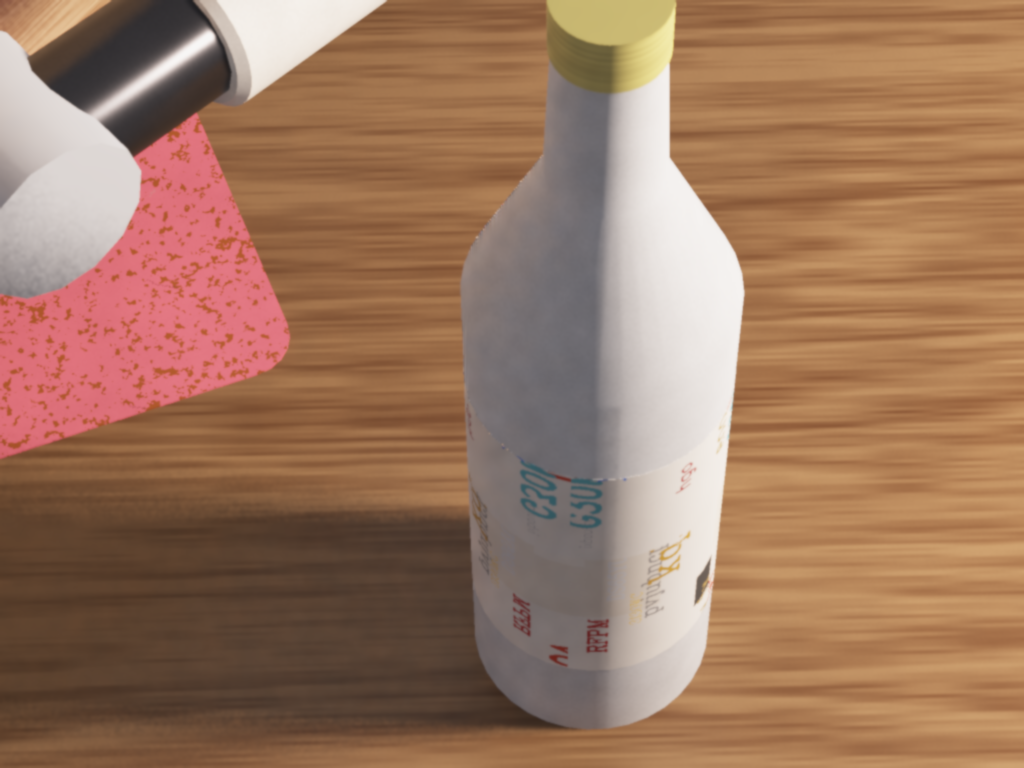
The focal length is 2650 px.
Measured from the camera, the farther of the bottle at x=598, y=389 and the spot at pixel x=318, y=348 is the spot at pixel x=318, y=348.
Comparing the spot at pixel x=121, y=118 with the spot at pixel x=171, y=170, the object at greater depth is the spot at pixel x=171, y=170.
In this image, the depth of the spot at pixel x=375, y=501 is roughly 89.1 centimeters.
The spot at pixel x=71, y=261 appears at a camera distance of 76.6 centimeters.
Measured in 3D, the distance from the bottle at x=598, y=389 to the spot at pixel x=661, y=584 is 10.9 centimeters.
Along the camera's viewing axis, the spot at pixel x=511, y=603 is 79.5 centimeters out.
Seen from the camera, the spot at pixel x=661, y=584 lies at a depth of 77.6 centimeters.
